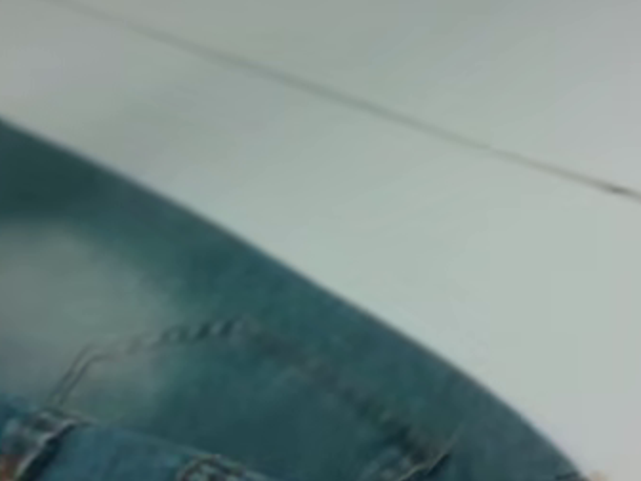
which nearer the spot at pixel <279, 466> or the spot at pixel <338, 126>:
The spot at pixel <279, 466>.
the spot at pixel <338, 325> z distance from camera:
428 mm.
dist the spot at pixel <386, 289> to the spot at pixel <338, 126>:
132 mm.
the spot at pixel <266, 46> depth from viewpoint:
639 mm.
